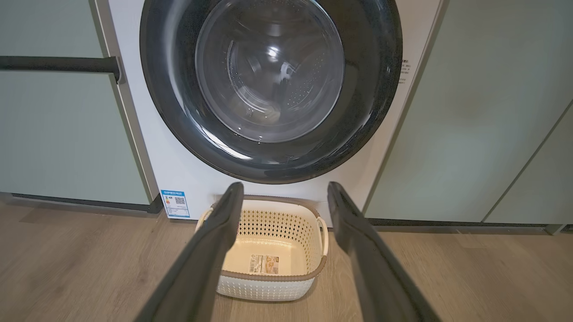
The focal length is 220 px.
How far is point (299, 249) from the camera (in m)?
0.645
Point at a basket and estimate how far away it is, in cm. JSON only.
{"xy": [275, 258], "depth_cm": 62.1}
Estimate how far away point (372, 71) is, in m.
0.392
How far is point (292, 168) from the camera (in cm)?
50.7
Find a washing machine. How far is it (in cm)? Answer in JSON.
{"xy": [269, 79], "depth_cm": 46.1}
